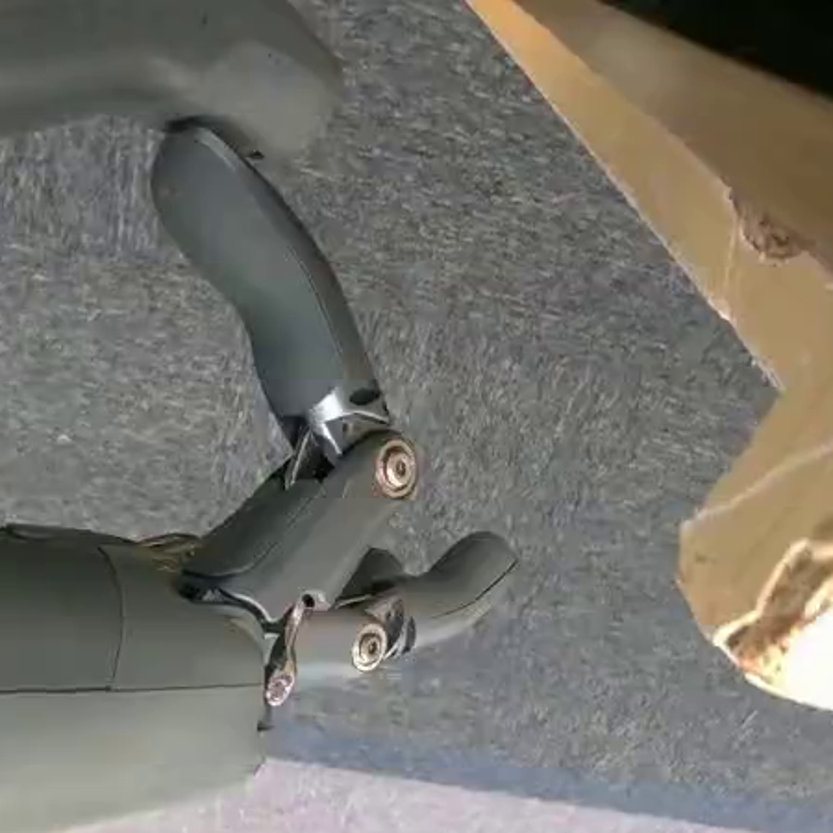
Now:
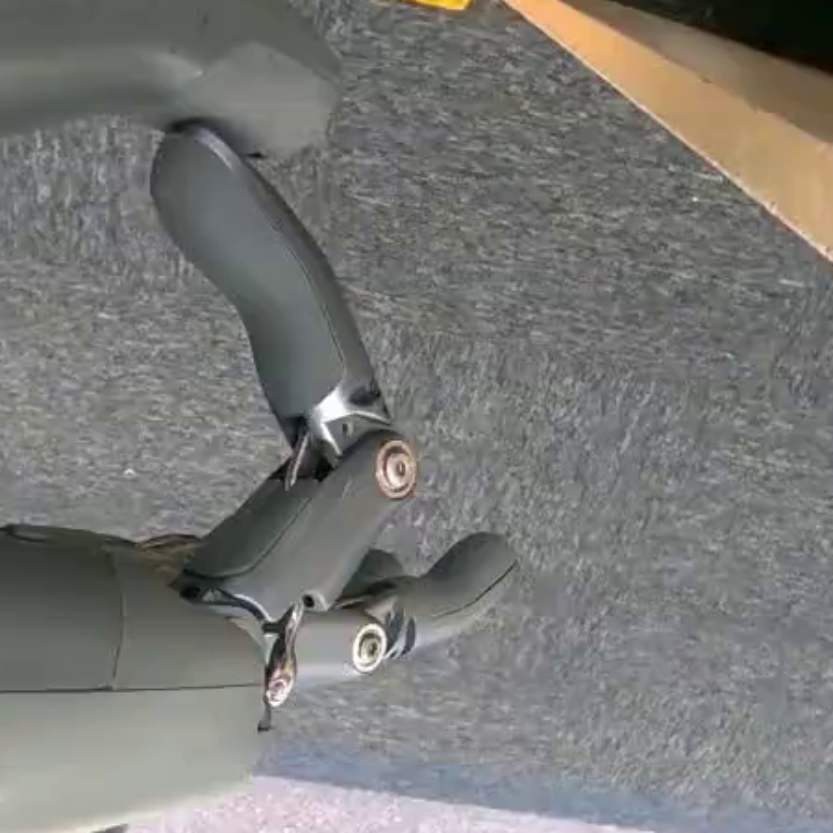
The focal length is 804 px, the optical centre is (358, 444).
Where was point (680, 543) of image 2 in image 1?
[609, 527]
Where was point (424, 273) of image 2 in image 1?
[366, 249]
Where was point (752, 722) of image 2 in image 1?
[671, 702]
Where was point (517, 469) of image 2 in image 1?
[453, 449]
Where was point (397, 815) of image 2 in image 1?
[326, 786]
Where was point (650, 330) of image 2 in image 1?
[587, 317]
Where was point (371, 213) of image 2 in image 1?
[313, 186]
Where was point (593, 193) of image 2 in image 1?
[534, 177]
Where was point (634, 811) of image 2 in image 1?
[556, 786]
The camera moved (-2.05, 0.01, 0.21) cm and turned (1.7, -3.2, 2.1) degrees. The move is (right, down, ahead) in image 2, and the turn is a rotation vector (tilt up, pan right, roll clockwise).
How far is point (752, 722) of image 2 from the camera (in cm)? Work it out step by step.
Same point in image 1: (671, 702)
Lens distortion: small
Without the rotation = (671, 702) rotated by (-1.7, 3.2, -2.1) degrees = (737, 722)
Parallax in x = 737 - 752 = -15 px
Pixels from centre = 737 - 358 = 379 px
Depth = (focal length * move right - pixels from centre * move ahead) / parallax = (804 * (-2.05) - 379 * 0.21) / (-15) = (-1648.2 - 79.59) / (-15) = -1727.79 / (-15) = 115.2 cm
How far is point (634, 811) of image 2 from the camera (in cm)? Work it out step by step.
Same point in image 1: (556, 786)
Lens distortion: small
Without the rotation = (556, 786) rotated by (-1.7, 3.2, -2.1) degrees = (621, 812)
Parallax in x = 621 - 634 = -13 px
Pixels from centre = 621 - 358 = 263 px
Depth = (focal length * move right - pixels from centre * move ahead) / parallax = (804 * (-2.05) - 263 * 0.21) / (-13) = (-1648.2 - 55.23) / (-13) = -1703.43 / (-13) = 131.0 cm
